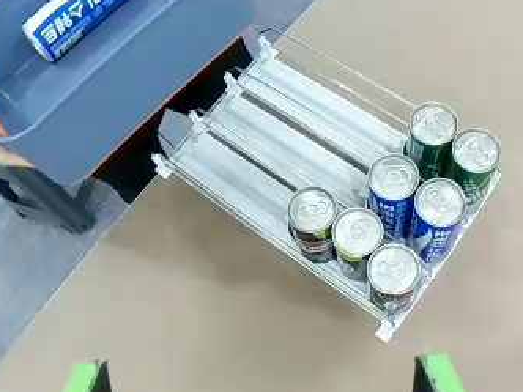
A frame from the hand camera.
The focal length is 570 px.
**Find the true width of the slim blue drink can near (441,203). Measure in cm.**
Approximately 5cm

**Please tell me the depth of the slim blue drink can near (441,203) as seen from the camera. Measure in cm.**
Approximately 53cm

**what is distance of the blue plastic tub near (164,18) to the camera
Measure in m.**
Approximately 0.50m

